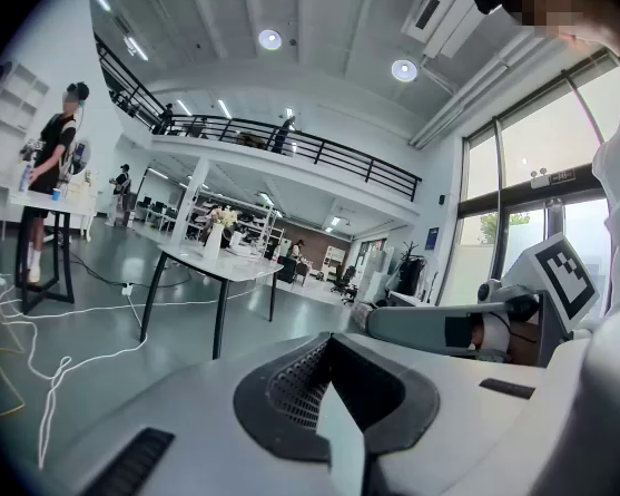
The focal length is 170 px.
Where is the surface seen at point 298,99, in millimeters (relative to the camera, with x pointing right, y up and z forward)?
(-433, 4354, 4062)

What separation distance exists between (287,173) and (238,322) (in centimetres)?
318.0

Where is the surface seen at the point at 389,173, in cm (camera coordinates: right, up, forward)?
(201.6, 196.9, 388.7)

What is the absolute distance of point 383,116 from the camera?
3858 millimetres

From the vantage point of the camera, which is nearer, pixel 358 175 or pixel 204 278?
pixel 204 278

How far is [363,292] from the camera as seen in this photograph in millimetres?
4465

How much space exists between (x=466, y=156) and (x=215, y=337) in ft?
16.16

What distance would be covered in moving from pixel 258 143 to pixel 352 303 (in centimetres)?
557.4

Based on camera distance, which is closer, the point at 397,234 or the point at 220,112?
the point at 397,234

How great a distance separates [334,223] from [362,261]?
1923 millimetres

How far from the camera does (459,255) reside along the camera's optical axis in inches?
94.83

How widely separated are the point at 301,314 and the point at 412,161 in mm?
4830

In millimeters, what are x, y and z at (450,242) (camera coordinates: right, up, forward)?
(2598, 120, 2519)

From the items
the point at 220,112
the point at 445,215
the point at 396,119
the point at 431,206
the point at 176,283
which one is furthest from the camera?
the point at 220,112

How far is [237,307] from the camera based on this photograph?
2209 millimetres

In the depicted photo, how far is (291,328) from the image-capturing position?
82.02 inches

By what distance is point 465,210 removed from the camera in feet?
7.61

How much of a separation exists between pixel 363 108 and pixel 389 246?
13.707 feet

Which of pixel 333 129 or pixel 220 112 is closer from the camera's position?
pixel 333 129

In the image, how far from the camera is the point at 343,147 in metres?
3.82

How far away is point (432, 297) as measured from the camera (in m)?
2.50

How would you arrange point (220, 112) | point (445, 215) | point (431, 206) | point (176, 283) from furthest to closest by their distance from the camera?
point (220, 112) → point (431, 206) → point (445, 215) → point (176, 283)

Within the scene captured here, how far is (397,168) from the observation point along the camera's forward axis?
3817mm
